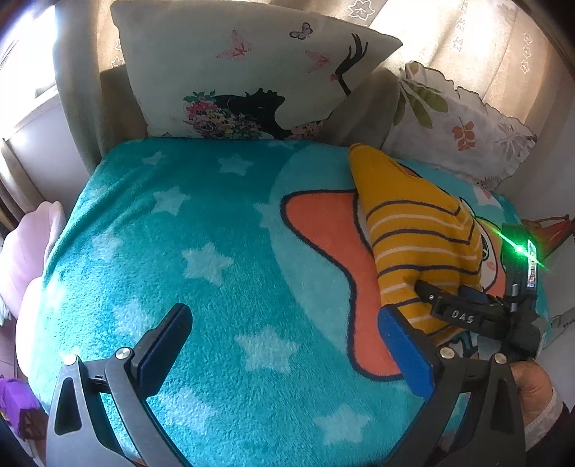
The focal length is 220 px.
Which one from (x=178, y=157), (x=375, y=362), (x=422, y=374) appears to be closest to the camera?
(x=422, y=374)

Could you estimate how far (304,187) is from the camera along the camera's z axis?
1.072ft

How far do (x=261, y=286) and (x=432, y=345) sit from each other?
191 millimetres

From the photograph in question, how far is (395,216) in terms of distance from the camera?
0.247 meters

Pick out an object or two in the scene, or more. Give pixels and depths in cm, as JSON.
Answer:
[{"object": "teal star blanket", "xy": [200, 251], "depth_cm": 24.9}]

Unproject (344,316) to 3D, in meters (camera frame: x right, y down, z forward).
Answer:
(0.066, 0.085, 0.231)

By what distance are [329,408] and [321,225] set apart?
22.5cm

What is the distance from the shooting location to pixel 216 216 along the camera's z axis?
27.9 centimetres

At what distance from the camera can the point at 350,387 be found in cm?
18.7

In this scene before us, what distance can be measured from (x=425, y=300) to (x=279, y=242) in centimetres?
18.6

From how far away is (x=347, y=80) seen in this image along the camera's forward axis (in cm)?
24.8

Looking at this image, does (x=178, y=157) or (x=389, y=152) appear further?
(x=389, y=152)

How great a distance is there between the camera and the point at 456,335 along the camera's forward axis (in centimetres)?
22.5

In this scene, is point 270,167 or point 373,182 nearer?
point 373,182

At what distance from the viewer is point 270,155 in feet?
1.174

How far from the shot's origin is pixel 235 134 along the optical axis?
0.347m

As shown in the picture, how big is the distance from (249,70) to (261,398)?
14.51 inches

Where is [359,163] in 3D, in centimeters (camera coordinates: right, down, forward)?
(11.6, -12.0, 31.7)
